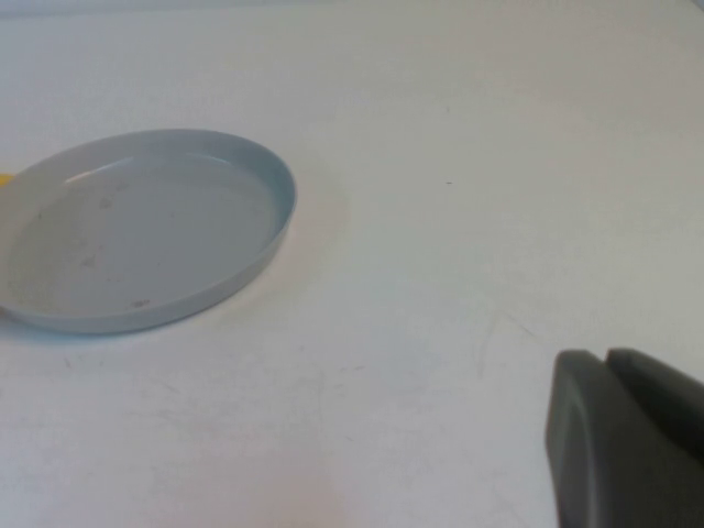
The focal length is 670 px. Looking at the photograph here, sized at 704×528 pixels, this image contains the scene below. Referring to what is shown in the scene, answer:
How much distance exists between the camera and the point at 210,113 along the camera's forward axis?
0.515m

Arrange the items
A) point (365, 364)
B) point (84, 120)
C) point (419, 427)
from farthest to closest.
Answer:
point (84, 120) → point (365, 364) → point (419, 427)

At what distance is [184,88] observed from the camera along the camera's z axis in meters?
0.551

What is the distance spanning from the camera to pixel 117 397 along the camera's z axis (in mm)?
302

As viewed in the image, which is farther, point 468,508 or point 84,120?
point 84,120

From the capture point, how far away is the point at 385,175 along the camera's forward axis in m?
0.437

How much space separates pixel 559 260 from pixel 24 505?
0.279 meters

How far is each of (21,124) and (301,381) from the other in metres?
0.347

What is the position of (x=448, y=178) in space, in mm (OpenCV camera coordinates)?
(64, -64, 431)

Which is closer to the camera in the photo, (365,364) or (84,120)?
(365,364)

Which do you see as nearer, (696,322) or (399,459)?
(399,459)

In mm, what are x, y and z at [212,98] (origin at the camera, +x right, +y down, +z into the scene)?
(-109, -144, 536)

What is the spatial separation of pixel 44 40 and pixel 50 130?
0.202 m

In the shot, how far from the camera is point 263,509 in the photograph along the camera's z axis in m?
0.256

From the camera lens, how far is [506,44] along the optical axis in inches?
23.53

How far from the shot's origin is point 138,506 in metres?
0.259

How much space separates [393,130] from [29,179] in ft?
0.803

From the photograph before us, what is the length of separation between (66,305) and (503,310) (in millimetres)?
224

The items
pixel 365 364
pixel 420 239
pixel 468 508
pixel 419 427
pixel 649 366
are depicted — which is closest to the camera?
pixel 649 366

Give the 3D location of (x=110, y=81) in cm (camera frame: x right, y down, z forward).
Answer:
(-20.1, -16.5, 56.5)

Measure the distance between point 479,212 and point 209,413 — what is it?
0.661ft

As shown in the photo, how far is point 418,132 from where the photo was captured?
48.0 cm

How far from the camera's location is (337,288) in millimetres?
353
